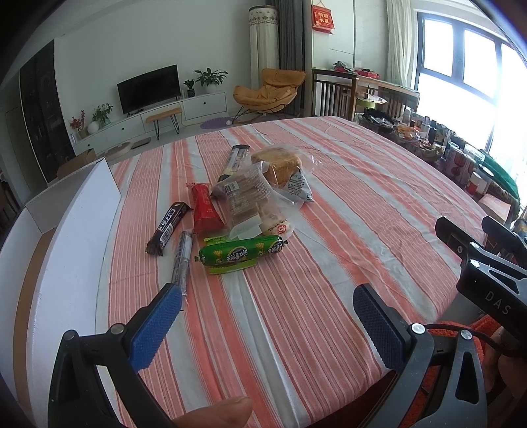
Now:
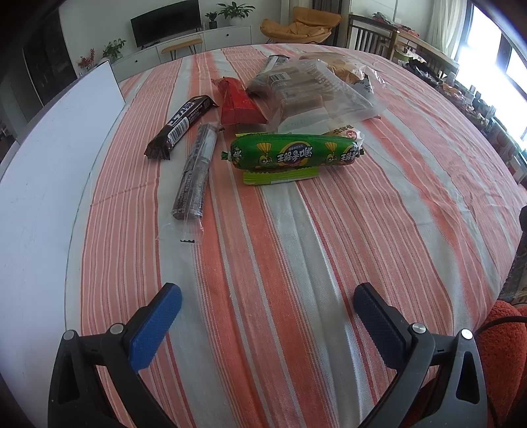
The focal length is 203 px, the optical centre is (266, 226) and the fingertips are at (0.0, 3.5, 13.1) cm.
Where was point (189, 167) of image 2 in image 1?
[176, 265]
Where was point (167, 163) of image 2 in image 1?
[161, 258]
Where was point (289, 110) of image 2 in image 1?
[236, 219]
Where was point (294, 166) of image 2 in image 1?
[239, 261]
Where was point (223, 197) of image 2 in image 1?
[199, 283]
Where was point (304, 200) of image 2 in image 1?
[247, 281]
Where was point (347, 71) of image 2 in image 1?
[287, 163]
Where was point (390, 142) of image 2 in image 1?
[319, 221]
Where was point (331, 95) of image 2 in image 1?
[266, 201]
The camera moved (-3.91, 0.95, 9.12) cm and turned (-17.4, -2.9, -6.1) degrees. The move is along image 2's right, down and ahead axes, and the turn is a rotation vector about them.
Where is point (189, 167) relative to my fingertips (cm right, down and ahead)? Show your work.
In image 1: (176, 265)
Lens distortion: too large to triangulate
Estimated depth ≈ 13.8 cm
Right of the camera ≈ -5.6 cm
Down from the camera ≈ -4.3 cm
From the fingertips = (right, down, depth) - fingertips = (-5.6, -4.3, 13.8) - (0.0, 3.5, 13.1) = (-5.6, -7.8, 0.7) cm
Is that point where the fingertips would close? no
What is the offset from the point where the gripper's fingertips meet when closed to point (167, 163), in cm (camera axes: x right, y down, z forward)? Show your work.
In image 1: (161, 258)
Lens distortion: too large to triangulate
Estimated depth ≈ 16.3 cm
Right of the camera ≈ -9.0 cm
Down from the camera ≈ -5.8 cm
From the fingertips = (right, down, depth) - fingertips = (-9.0, -5.8, 16.3) - (0.0, 3.5, 13.1) = (-9.0, -9.3, 3.2) cm
Is that point where the fingertips would close? no
